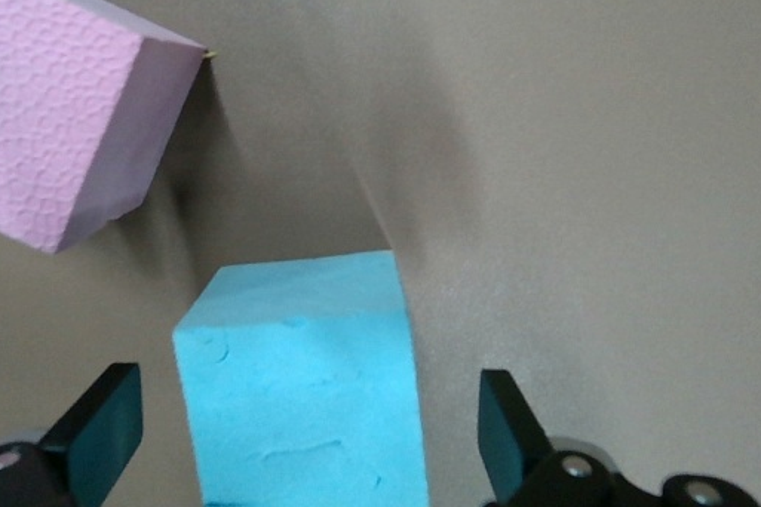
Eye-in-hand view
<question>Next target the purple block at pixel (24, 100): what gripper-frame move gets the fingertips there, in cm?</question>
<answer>6.7 to the left, 8.4 up and 2.1 back</answer>
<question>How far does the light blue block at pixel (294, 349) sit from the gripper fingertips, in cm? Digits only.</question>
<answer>2.6</answer>
